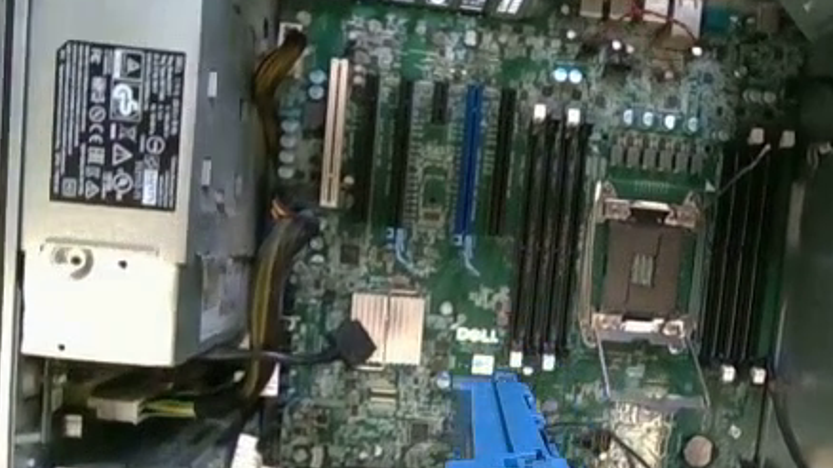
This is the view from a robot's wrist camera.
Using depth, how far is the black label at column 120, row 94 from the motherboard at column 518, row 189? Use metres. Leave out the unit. 0.239
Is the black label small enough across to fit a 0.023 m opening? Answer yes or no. No
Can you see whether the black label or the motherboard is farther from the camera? motherboard
